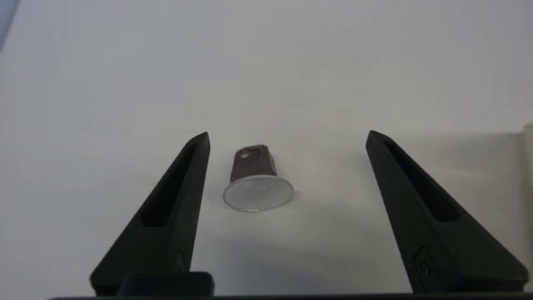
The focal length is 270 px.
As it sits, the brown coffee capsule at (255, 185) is 3.1 cm tall.
